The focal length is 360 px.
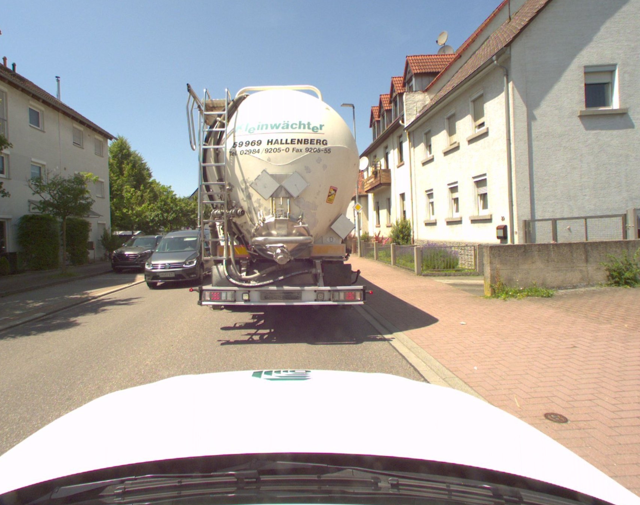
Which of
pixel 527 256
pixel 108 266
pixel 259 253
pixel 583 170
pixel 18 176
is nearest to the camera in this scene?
pixel 259 253

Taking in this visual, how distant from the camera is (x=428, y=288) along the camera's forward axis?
9.55 m

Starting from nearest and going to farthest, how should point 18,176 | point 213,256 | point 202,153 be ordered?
point 202,153 < point 213,256 < point 18,176

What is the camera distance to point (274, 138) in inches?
201

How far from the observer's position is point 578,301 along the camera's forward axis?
23.0 feet

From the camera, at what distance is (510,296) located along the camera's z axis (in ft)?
25.2

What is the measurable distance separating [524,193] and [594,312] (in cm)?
646

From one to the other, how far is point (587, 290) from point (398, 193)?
1534cm

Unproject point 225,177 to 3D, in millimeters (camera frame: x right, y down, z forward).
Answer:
(-1438, -1100, 5230)

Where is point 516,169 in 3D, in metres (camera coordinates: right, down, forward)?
(5.86, -2.51, 11.69)

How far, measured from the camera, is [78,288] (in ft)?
35.1

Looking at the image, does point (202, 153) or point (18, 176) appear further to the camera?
point (18, 176)

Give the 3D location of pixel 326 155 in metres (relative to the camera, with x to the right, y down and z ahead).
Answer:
(0.07, -1.40, 5.29)

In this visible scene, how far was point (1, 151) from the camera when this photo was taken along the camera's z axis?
690 cm

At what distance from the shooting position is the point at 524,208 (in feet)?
38.6

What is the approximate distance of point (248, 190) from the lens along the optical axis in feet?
16.8

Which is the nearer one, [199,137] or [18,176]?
[199,137]

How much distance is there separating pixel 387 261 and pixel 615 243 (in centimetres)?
801

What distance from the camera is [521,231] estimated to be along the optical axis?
1181 centimetres

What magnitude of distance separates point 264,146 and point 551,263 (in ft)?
21.1

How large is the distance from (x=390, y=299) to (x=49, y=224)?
49.4ft

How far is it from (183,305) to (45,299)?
14.0ft

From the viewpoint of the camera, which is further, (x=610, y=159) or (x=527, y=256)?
(x=610, y=159)
